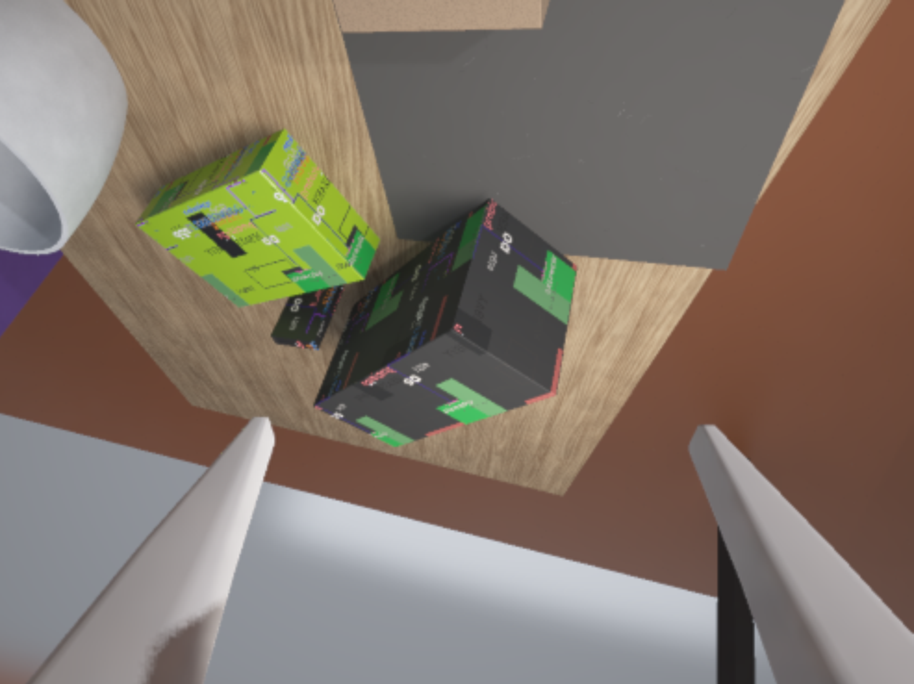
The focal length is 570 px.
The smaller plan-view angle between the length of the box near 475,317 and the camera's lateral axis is 52 deg.
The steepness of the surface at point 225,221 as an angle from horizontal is 0 deg.
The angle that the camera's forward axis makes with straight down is 59 deg.
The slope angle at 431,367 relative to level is 0 deg.
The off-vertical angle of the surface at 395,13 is 90 deg.
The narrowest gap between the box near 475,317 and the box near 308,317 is 2.1 centimeters.
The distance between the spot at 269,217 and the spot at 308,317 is 13.7 centimeters.
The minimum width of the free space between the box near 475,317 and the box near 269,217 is 3.5 centimeters.
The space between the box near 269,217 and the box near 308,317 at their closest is 1.7 centimeters.
